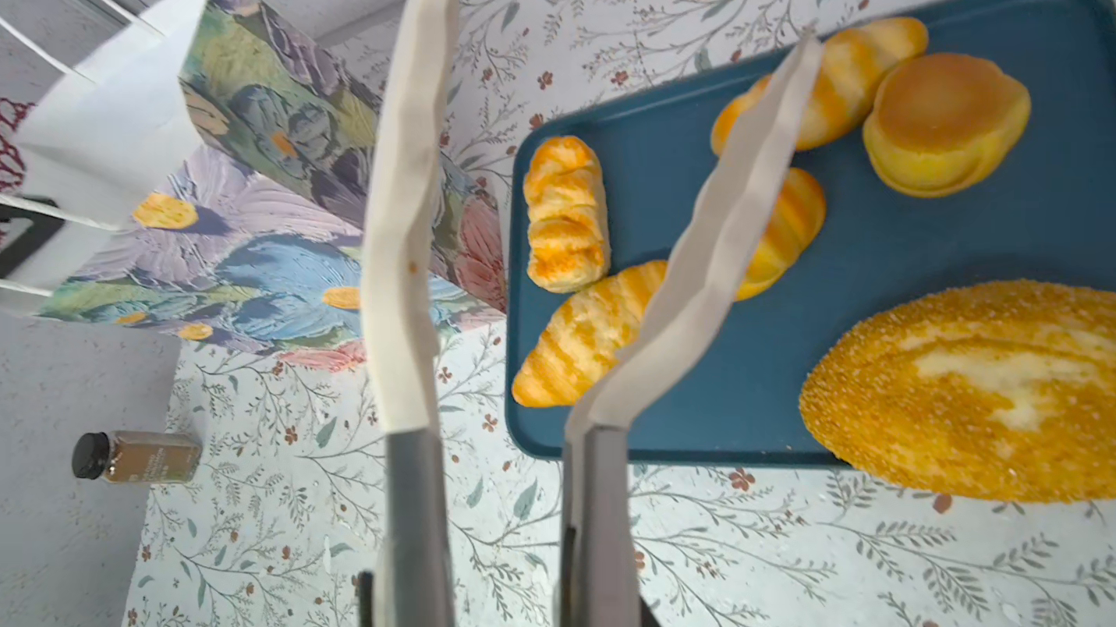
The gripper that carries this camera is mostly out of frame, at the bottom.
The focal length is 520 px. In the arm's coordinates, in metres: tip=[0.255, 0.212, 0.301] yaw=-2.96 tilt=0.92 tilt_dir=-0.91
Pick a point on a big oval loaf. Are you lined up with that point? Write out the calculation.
Big oval loaf: pixel (1037, 394)
Spot straight below the gripper: (744, 541)
Error right in the picture ≈ 0.137 m
Error up in the picture ≈ 0.061 m
Picture right, in the arm's axes = (cos(yaw), sin(yaw)) = (cos(-2.96), sin(-2.96)) = (-0.984, -0.181)
Picture up, in the arm's axes = (-sin(yaw), cos(yaw)) = (0.181, -0.984)
Move = error right × picture right + error up × picture up = 0.137 × (-0.984, -0.181) + 0.061 × (0.181, -0.984) = (-0.124, -0.085) m
Goal = tip + move = (0.255, 0.212) + (-0.124, -0.085) = (0.131, 0.127) m
Length of the move = √((-0.124)² + (-0.085)²) = 0.150 m
Lined up (within 0.02 m)? 0.150 ≥ 0.02, so no
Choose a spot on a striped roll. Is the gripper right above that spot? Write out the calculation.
Striped roll: pixel (565, 215)
Spot straight below the gripper: (744, 541)
Error right in the picture ≈ -0.088 m
Error up in the picture ≈ 0.212 m
Picture right, in the arm's axes = (cos(yaw), sin(yaw)) = (cos(-2.96), sin(-2.96)) = (-0.984, -0.181)
Picture up, in the arm's axes = (-sin(yaw), cos(yaw)) = (0.181, -0.984)
Move = error right × picture right + error up × picture up = -0.088 × (-0.984, -0.181) + 0.212 × (0.181, -0.984) = (0.125, -0.193) m
Goal = tip + move = (0.255, 0.212) + (0.125, -0.193) = (0.380, 0.019) m
Length of the move = √(0.125² + (-0.193)²) = 0.230 m
Lined up (within 0.02 m)? 0.230 ≥ 0.02, so no
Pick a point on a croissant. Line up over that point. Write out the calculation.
Croissant: pixel (582, 334)
Spot straight below the gripper: (744, 541)
Error right in the picture ≈ -0.076 m
Error up in the picture ≈ 0.123 m
Picture right, in the arm's axes = (cos(yaw), sin(yaw)) = (cos(-2.96), sin(-2.96)) = (-0.984, -0.181)
Picture up, in the arm's axes = (-sin(yaw), cos(yaw)) = (0.181, -0.984)
Move = error right × picture right + error up × picture up = -0.076 × (-0.984, -0.181) + 0.123 × (0.181, -0.984) = (0.097, -0.107) m
Goal = tip + move = (0.255, 0.212) + (0.097, -0.107) = (0.352, 0.105) m
Length of the move = √(0.097² + (-0.107)²) = 0.144 m
Lined up before the move (within 0.02 m)? 0.144 ≥ 0.02, so no
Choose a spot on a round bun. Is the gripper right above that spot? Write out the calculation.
Round bun: pixel (944, 123)
Spot straight below the gripper: (744, 541)
Error right in the picture ≈ 0.133 m
Error up in the picture ≈ 0.196 m
Picture right, in the arm's axes = (cos(yaw), sin(yaw)) = (cos(-2.96), sin(-2.96)) = (-0.984, -0.181)
Picture up, in the arm's axes = (-sin(yaw), cos(yaw)) = (0.181, -0.984)
Move = error right × picture right + error up × picture up = 0.133 × (-0.984, -0.181) + 0.196 × (0.181, -0.984) = (-0.095, -0.217) m
Goal = tip + move = (0.255, 0.212) + (-0.095, -0.217) = (0.160, -0.005) m
Length of the move = √((-0.095)² + (-0.217)²) = 0.237 m
Lined up (within 0.02 m)? 0.237 ≥ 0.02, so no
